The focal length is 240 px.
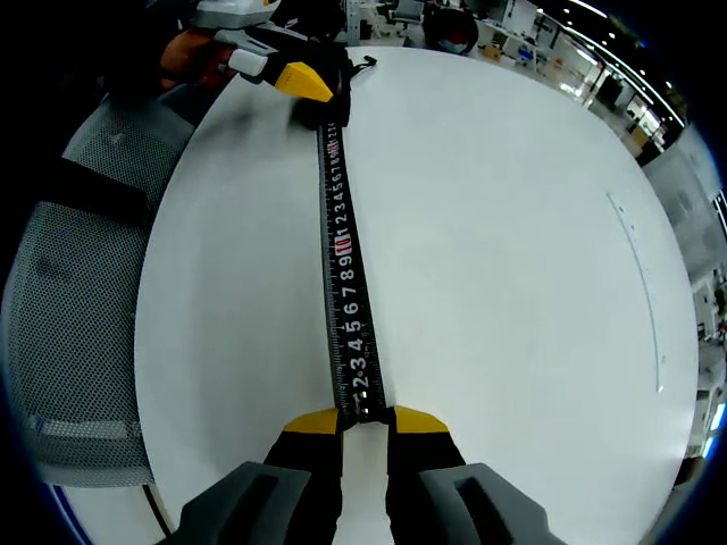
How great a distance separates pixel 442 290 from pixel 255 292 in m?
0.122

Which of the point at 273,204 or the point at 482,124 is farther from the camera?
the point at 482,124

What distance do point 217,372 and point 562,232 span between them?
308 millimetres

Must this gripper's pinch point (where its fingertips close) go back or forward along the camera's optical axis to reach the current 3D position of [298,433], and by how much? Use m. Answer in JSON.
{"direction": "back", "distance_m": 0.049}

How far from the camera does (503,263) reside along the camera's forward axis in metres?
0.155

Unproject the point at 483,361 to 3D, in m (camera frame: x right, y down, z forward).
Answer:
(0.075, 0.045, 0.136)

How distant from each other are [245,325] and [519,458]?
214 millimetres

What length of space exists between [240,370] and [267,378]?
0.066 feet

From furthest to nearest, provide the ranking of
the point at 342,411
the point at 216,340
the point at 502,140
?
1. the point at 502,140
2. the point at 216,340
3. the point at 342,411

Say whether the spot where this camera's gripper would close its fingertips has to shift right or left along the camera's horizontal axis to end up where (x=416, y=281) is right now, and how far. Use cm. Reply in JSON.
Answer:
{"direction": "right", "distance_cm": 2.8}

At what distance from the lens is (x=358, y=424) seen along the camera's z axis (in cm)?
12.5

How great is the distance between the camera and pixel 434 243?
15.8cm

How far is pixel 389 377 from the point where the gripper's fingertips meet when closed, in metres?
0.017

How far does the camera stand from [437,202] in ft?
0.552

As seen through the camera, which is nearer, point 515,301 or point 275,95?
point 515,301

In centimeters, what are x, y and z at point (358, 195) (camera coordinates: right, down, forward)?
(-0.5, -7.0, 16.9)

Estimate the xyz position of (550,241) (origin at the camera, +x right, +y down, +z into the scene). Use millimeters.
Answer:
(162, -43, 163)

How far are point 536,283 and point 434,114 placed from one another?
204 mm

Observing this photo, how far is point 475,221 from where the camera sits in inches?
6.48

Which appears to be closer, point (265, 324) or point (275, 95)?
point (265, 324)

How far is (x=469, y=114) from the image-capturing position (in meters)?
0.210

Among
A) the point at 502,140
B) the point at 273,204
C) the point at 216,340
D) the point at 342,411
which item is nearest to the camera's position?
the point at 342,411

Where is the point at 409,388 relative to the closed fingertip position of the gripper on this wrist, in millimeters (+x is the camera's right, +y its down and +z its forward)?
(22, -4, 6)

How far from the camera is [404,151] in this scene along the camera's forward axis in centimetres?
18.4

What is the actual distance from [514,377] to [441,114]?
266 mm

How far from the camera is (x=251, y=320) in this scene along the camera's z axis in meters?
0.142

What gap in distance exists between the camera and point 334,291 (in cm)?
13.0
